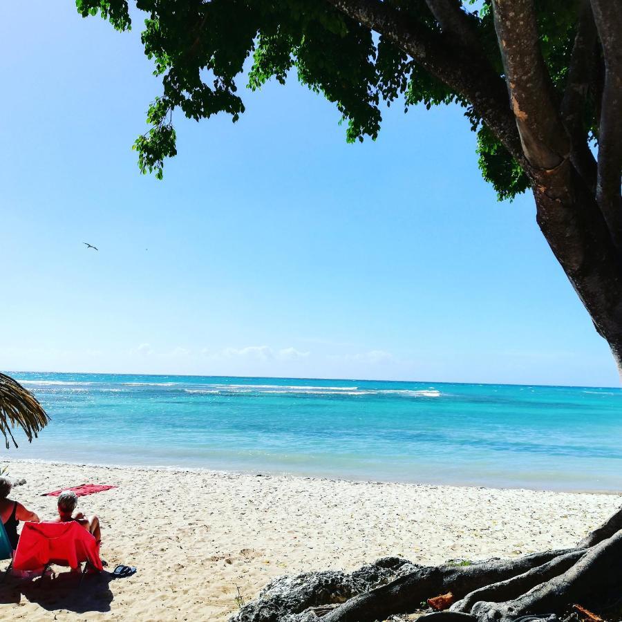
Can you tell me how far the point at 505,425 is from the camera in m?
29.6

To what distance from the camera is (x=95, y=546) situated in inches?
205

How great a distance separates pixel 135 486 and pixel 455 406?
135 feet

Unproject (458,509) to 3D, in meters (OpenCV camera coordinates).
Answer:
(2.80, 3.77, 9.02)

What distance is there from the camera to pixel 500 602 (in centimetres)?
343

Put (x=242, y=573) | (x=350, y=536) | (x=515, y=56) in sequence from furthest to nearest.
1. (x=350, y=536)
2. (x=242, y=573)
3. (x=515, y=56)

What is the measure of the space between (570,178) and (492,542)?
239 inches

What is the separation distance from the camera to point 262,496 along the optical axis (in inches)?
381

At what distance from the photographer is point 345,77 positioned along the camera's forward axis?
5094mm

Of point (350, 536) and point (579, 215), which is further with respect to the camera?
point (350, 536)

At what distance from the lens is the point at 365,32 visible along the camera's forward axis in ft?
17.0

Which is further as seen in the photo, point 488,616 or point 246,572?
point 246,572

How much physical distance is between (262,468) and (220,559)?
8324 mm

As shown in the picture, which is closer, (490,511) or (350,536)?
(350,536)

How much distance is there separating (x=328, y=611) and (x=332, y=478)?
9.28 meters

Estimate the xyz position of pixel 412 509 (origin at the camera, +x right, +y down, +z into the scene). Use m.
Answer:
(1.91, 3.73, 8.94)

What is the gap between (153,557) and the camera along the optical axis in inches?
234

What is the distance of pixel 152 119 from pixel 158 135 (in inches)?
7.1

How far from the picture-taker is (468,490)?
36.4 ft

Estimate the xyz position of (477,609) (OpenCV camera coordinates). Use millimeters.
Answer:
(1139, 2040, 3238)

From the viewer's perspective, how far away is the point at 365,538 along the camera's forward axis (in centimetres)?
705

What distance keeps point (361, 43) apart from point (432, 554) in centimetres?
641

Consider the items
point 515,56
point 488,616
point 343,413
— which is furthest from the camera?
point 343,413
